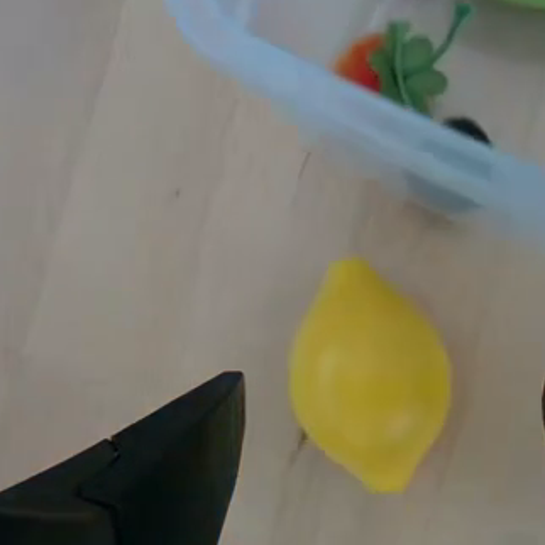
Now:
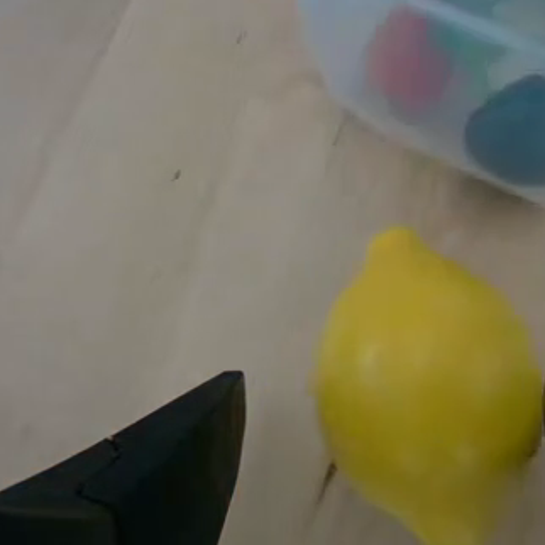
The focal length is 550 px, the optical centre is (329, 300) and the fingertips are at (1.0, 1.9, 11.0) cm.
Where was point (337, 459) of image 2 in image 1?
[308, 430]
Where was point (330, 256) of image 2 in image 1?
[302, 264]
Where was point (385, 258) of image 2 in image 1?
[337, 290]
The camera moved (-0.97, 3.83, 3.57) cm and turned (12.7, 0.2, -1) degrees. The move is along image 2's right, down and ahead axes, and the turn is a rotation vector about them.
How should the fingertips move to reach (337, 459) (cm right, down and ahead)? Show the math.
Match in image 1: (308, 430)
Lens distortion: small
Without the rotation = (308, 430) rotated by (-12.7, -0.2, 1) degrees = (301, 568)
Shift in y = 568 − 459 = 109 px
Pixels from centre = 568 − 300 = 268 px
Depth = (focal length × move down − pixels from centre × move ahead) / shift = (550 × 3.83 − 268 × 3.57) / 109 = (2106.5 − 956.76) / 109 = 1149.74 / 109 = 10.5 cm
Right of the camera = (x − centre x) × depth / focal length = (337 − 329) × 10.5 / 550 = 0.2 cm
Down from the camera = (y − centre y) × depth / focal length = (459 − 300) × 10.5 / 550 = 3.0 cm
Offset = (right, down, depth) − fingertips = (0.2, 3.0, 10.5) − (1.0, 1.9, 11.0) = (-0.8, 1.1, -0.5) cm
Between the fingers? yes
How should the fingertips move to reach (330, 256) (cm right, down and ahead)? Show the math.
Match in image 1: (302, 264)
Lens distortion: small
Without the rotation = (302, 264) rotated by (-12.7, -0.2, 1) degrees = (299, 386)
Shift in y = 386 − 256 = 130 px
Pixels from centre = 386 − 300 = 86 px
Depth = (focal length × move down − pixels from centre × move ahead) / shift = (550 × 3.83 − 86 × 3.57) / 130 = (2106.5 − 307.02) / 130 = 1799.48 / 130 = 13.8 cm
Right of the camera = (x − centre x) × depth / focal length = (330 − 329) × 13.8 / 550 = 0.0 cm
Down from the camera = (y − centre y) × depth / focal length = (256 − 300) × 13.8 / 550 = -1.1 cm
Offset = (right, down, depth) − fingertips = (0.0, -1.1, 13.8) − (1.0, 1.9, 11.0) = (-1.0, -3.0, 2.8) cm
Between the fingers? no
